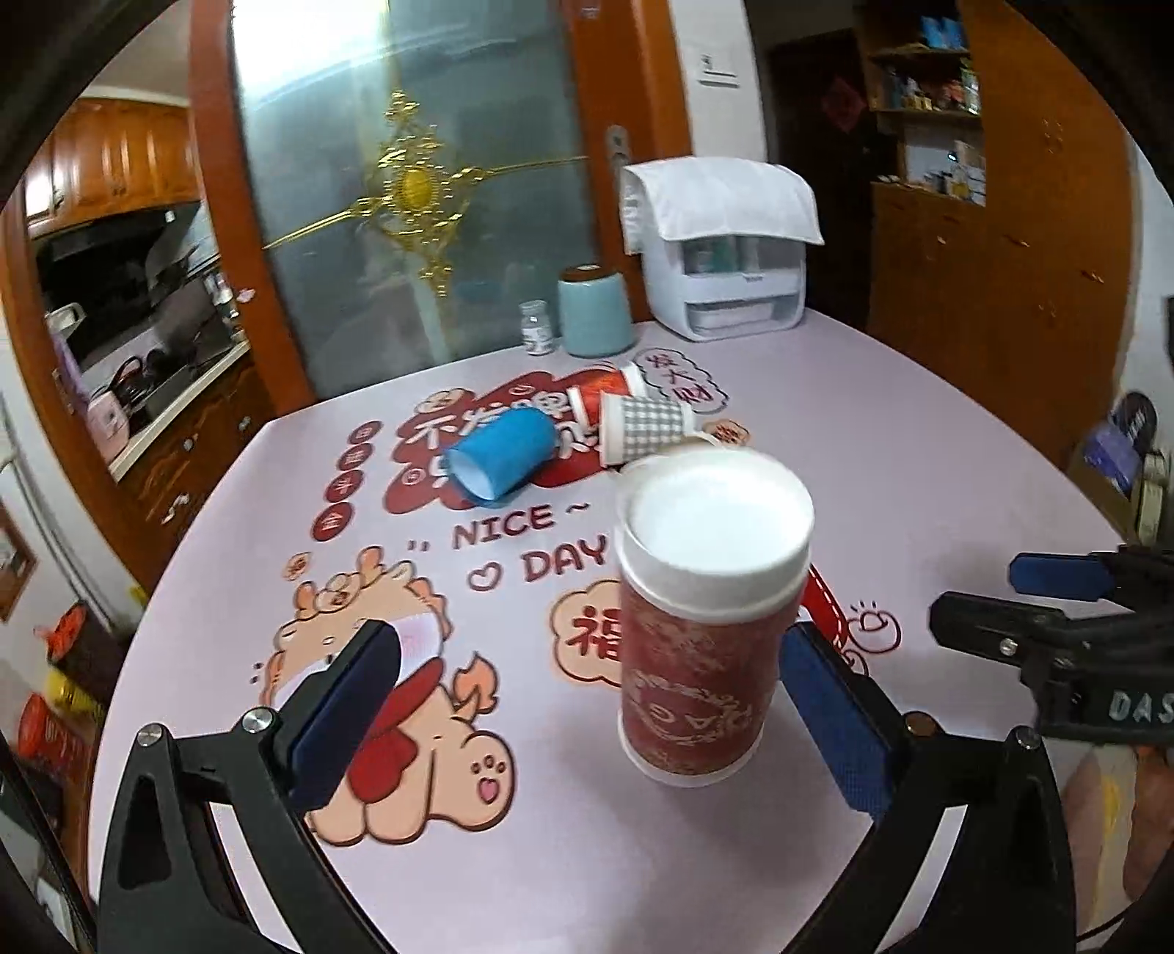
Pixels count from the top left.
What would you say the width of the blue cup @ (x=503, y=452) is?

66 mm

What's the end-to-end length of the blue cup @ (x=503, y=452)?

113 mm

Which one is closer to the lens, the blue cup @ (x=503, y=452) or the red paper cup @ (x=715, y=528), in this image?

the red paper cup

